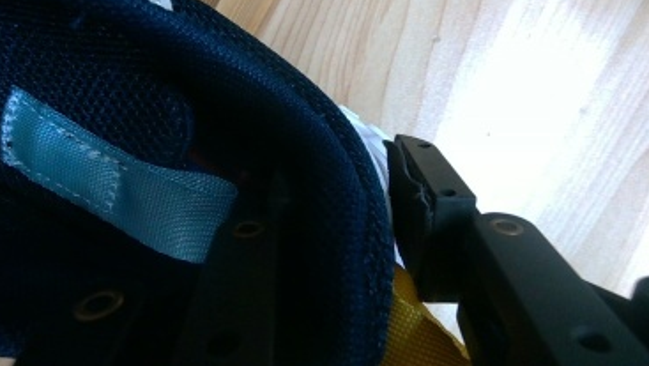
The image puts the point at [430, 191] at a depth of 8.4 cm.
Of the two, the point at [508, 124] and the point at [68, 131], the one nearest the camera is the point at [68, 131].
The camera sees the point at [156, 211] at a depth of 11.0 cm.
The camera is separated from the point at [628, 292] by 17.1 cm.
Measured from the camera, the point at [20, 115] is 10.2 cm away.
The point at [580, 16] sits 17.1 cm from the camera.
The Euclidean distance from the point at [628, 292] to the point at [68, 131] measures 22.7 cm.
